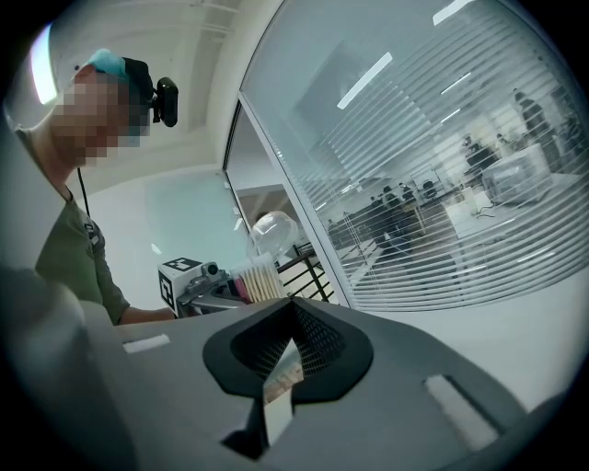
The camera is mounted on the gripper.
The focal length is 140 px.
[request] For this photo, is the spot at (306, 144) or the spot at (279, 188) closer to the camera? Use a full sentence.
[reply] Looking at the spot at (306, 144) and the spot at (279, 188), what sits nearer the lens is the spot at (306, 144).
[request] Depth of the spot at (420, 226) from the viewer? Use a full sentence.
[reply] The depth at the spot at (420, 226) is 31.3 cm.
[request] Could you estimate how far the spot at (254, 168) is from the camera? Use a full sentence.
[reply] The spot at (254, 168) appears at a camera distance of 173.4 cm.
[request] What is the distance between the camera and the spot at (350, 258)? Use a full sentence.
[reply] The distance from the camera to the spot at (350, 258) is 53.6 cm.
